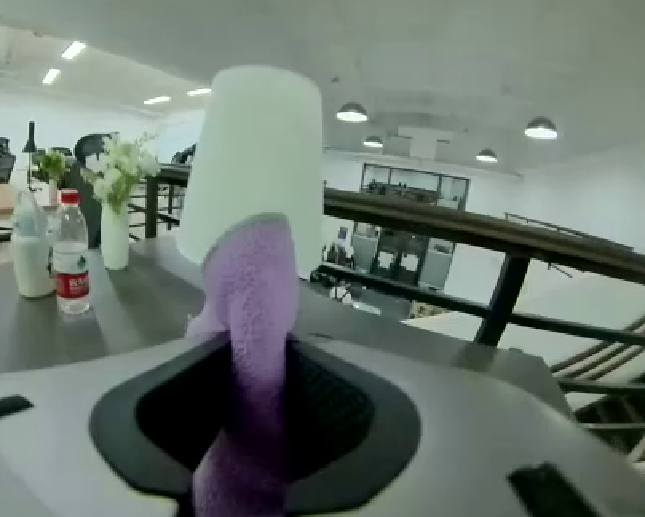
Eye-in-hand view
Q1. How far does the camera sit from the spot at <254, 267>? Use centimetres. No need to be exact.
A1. 10

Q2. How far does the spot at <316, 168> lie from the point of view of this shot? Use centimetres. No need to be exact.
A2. 20

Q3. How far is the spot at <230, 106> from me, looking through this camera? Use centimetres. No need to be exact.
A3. 16

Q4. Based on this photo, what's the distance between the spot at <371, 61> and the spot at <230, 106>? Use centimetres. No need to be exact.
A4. 457

